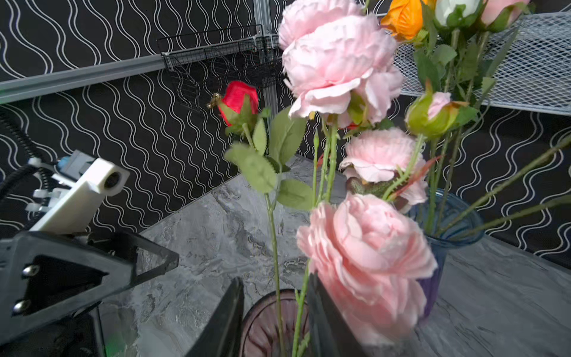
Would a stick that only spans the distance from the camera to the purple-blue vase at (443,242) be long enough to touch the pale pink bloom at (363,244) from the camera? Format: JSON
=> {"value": "yes"}
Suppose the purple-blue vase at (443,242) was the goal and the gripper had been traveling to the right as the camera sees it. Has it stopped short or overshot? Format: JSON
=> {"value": "stopped short"}
